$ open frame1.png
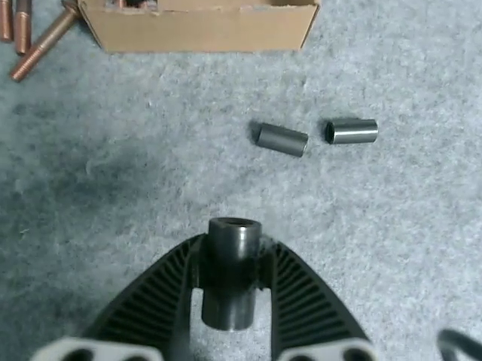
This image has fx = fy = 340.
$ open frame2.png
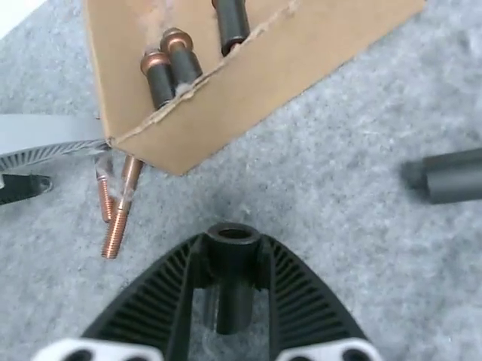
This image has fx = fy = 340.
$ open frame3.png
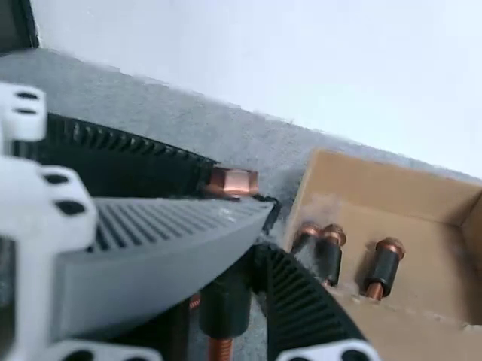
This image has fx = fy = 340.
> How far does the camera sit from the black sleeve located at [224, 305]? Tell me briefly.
Estimated at 11.5 centimeters.
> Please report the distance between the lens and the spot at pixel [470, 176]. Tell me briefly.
About 40.5 centimeters from the camera.
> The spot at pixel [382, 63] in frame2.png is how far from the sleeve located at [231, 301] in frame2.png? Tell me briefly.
Looks like 12.5 centimeters.
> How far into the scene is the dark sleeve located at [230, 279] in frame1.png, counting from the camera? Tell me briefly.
Estimated at 11.1 centimeters.
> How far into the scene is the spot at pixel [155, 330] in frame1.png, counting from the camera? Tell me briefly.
Approximately 8.2 centimeters.
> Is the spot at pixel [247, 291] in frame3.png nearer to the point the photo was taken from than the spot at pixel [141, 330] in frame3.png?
Nope.
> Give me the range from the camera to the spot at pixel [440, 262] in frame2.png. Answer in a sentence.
That's 12.2 centimeters.
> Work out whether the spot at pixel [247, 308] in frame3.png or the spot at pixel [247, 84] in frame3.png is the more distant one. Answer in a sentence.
That would be the spot at pixel [247, 84] in frame3.png.
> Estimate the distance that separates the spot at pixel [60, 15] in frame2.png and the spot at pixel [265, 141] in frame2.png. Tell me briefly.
Approximately 32.2 centimeters.
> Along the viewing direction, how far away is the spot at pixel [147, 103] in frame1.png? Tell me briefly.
About 24.8 centimeters.
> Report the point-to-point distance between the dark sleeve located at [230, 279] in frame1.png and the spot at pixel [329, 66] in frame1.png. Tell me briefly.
Roughly 21.8 centimeters in a straight line.
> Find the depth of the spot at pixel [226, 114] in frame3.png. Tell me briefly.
Looks like 48.6 centimeters.
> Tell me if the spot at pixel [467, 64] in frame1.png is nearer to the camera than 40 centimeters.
Yep.
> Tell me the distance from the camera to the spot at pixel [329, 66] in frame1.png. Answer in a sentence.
I'd say 27.5 centimeters.
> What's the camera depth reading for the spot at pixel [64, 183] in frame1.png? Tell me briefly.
Somewhere near 22.8 centimeters.
